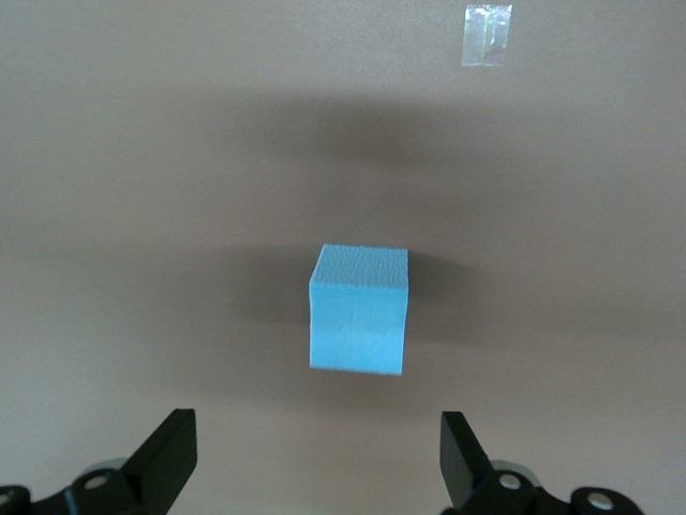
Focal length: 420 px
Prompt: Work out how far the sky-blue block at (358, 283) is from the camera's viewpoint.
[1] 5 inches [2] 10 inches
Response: [2]

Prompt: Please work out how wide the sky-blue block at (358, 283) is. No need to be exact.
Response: 2 inches

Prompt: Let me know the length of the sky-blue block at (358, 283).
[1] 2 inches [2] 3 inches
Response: [2]

